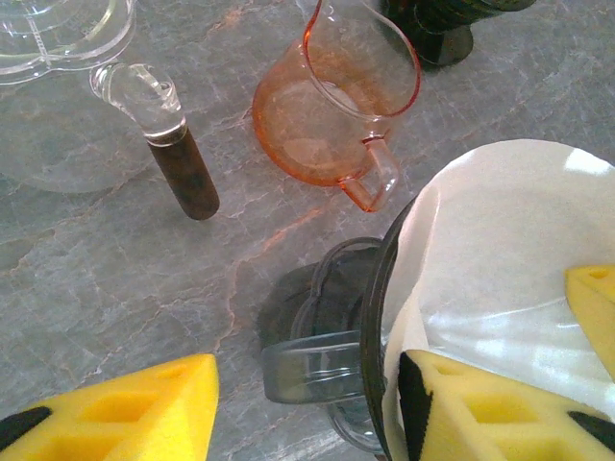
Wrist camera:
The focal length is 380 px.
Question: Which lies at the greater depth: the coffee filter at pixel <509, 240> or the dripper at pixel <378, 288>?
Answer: The coffee filter.

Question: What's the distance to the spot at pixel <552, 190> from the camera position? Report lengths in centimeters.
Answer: 11.2 cm.

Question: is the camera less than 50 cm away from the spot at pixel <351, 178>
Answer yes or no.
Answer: Yes.

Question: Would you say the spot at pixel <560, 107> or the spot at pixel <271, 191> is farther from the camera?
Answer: The spot at pixel <560, 107>.

